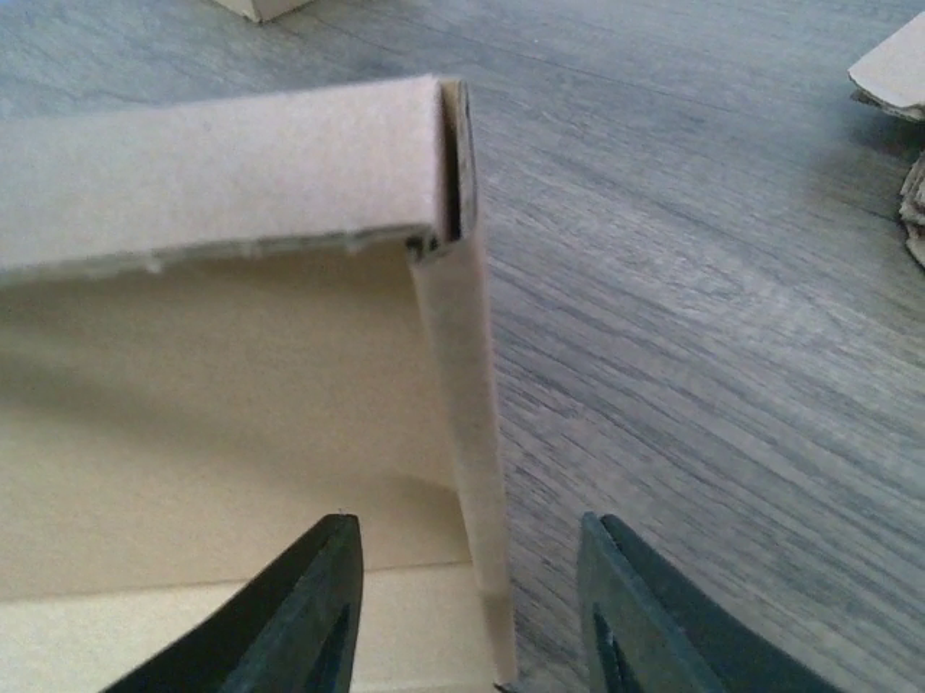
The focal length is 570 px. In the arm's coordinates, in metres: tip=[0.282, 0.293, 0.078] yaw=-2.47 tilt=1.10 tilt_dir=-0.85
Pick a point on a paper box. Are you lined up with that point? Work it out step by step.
Paper box: pixel (262, 246)
Spot straight below the gripper: (469, 549)
Offset right in the image ≈ -0.009 m
Offset up in the image ≈ 0.001 m
Image right, in the arm's axes = (cos(yaw), sin(yaw)) = (cos(-2.47), sin(-2.47)) = (-0.783, -0.622)
Image up, in the arm's axes = (-sin(yaw), cos(yaw)) = (0.622, -0.783)
Move = offset right · image right + offset up · image up = -0.009 · (-0.783, -0.622) + 0.001 · (0.622, -0.783) = (0.008, 0.005) m
Target = tip + move = (0.282, 0.293) + (0.008, 0.005) = (0.290, 0.298) m
Distance to move = √(0.008² + 0.005²) = 0.009 m
Lined up (within 0.02 m)? 0.009 < 0.02, so yes
